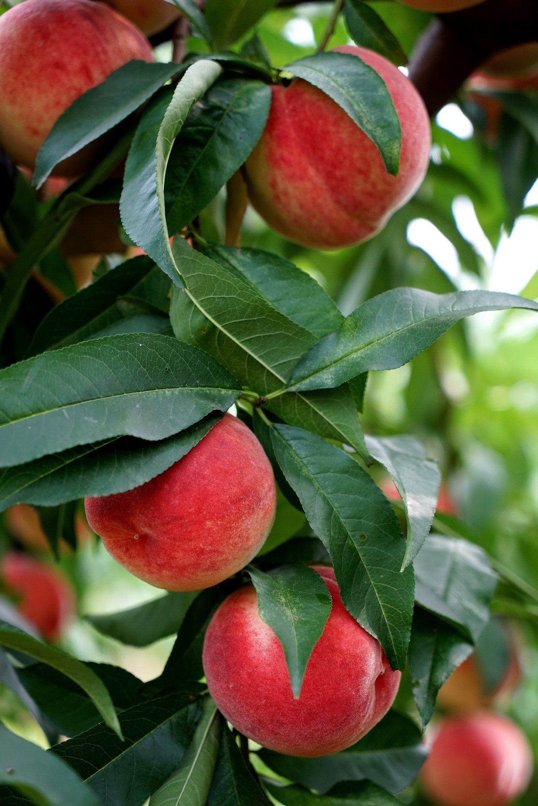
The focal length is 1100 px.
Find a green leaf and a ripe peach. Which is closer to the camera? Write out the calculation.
Green leaf: pixel (352, 536), depth ≈ 38.0 cm
Ripe peach: pixel (333, 163), depth ≈ 44.2 cm
Compare the depths: 38.0 < 44.2
Answer: green leaf
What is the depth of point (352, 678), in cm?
37.3
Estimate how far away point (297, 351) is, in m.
0.40
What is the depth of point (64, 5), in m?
0.46
